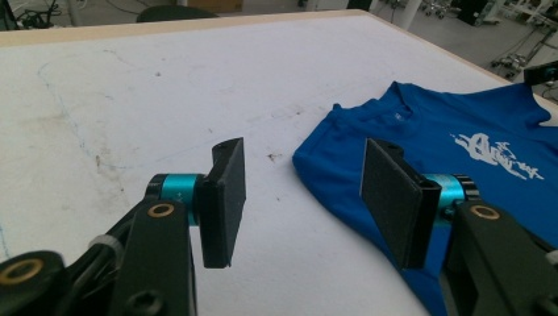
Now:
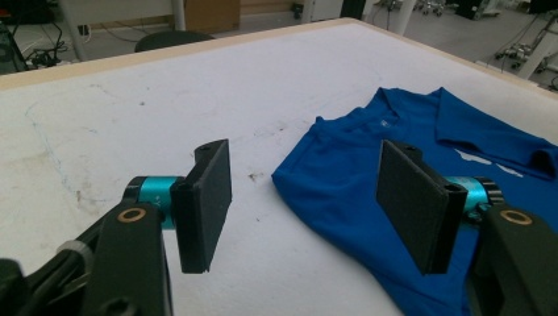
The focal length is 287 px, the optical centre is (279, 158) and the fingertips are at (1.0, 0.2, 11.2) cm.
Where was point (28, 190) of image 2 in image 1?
[45, 150]
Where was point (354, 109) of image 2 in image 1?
[369, 100]
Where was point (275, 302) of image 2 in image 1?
[297, 278]
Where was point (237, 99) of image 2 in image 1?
[253, 79]
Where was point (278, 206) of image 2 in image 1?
[297, 187]
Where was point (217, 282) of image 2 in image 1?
[241, 256]
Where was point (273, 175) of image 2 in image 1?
[292, 157]
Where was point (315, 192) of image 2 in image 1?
[333, 177]
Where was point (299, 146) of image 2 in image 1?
[317, 131]
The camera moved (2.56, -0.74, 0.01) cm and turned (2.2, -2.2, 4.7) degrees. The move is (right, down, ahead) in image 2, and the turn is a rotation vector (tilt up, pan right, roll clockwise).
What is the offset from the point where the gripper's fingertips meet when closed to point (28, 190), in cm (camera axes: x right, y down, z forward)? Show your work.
Match in image 1: (45, 150)
Lens distortion: small
With the camera's turn undone = (45, 150) rotated by (-2.2, 2.2, -4.7) degrees = (63, 179)
Disparity in x = 63 - 28 = 35 px
Pixels from centre = 63 - 279 = -216 px
Depth = (focal length * move right - pixels from centre * move ahead) / disparity = (287 * 2.56 - (-216) * 0.01) / 35 = (734.72 - (-2.16)) / 35 = 736.88 / 35 = 21.1 cm
Right of the camera: about -18.7 cm
Down from the camera: about 2.4 cm
Offset = (right, down, depth) - fingertips = (-18.7, 2.4, 21.1) - (1.0, 0.2, 11.2) = (-19.7, 2.2, 9.9) cm
Between the fingers? no
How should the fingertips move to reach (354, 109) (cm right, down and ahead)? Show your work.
Match in image 1: (369, 100)
Lens distortion: small
With the camera's turn undone = (369, 100) rotated by (-2.2, 2.2, -4.7) degrees = (376, 103)
Disparity in x = 376 - 354 = 22 px
Pixels from centre = 376 - 279 = 97 px
Depth = (focal length * move right - pixels from centre * move ahead) / disparity = (287 * 2.56 - 97 * 0.01) / 22 = (734.72 - 0.97) / 22 = 733.75 / 22 = 33.4 cm
Right of the camera = (x - centre x) * depth / focal length = (354 - 279) * 33.4 / 287 = 8.7 cm
Down from the camera = (y - centre y) * depth / focal length = (109 - 158) * 33.4 / 287 = -5.7 cm
Offset = (right, down, depth) - fingertips = (8.7, -5.7, 33.4) - (1.0, 0.2, 11.2) = (7.7, -5.9, 22.2) cm
Between the fingers? no
